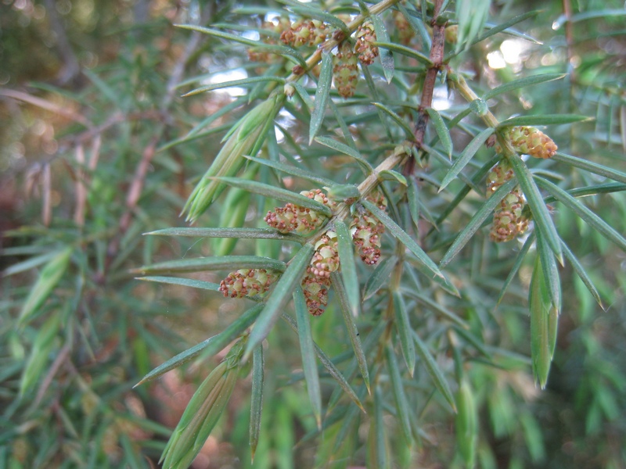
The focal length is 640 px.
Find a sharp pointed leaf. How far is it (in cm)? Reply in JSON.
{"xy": [307, 354], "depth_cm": 6.2}
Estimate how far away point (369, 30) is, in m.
0.075
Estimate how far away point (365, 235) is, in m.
0.070
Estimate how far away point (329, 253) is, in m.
0.067
